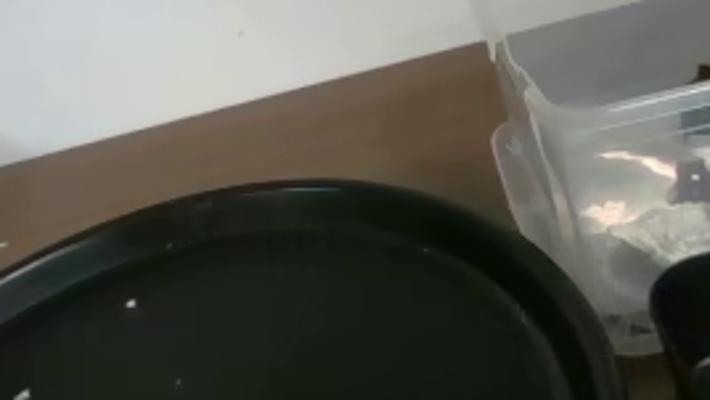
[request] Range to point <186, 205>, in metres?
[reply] It's roughly 0.488 metres from the lens.
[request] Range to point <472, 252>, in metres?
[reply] It's roughly 0.400 metres from the lens.
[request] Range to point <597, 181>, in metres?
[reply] It's roughly 0.302 metres from the lens.
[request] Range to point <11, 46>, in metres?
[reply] It's roughly 0.616 metres from the lens.
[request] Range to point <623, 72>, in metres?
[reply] It's roughly 0.474 metres from the lens.
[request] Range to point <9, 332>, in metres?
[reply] It's roughly 0.452 metres from the lens.
